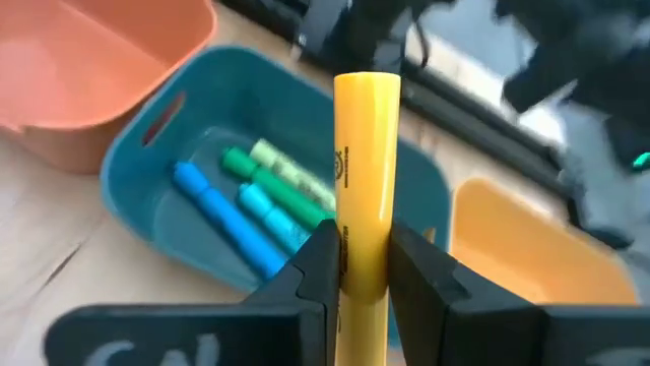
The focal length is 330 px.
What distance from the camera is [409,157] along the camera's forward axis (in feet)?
0.841

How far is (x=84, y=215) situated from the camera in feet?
0.747

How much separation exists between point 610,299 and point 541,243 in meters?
0.076

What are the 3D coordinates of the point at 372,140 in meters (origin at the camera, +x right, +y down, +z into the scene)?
(0.012, -0.011, 0.087)

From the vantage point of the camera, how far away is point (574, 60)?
17.4 centimetres

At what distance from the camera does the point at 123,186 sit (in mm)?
179

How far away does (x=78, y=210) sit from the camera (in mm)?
227

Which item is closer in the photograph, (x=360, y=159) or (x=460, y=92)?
(x=360, y=159)

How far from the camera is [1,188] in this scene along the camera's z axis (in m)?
0.212

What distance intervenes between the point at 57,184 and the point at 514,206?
35.3 centimetres

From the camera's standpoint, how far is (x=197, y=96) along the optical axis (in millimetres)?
229

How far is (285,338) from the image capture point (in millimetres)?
36

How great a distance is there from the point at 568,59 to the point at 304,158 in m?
0.192

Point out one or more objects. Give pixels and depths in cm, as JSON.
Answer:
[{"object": "yellow marker", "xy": [363, 183], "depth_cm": 8.9}, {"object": "teal tray", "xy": [132, 162], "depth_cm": 18.4}]

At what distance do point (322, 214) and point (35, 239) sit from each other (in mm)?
193

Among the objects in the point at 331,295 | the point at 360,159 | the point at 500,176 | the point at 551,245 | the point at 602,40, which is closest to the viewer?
the point at 331,295

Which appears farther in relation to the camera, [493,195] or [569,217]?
[569,217]

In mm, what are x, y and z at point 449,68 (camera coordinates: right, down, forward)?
(177, -165, 473)
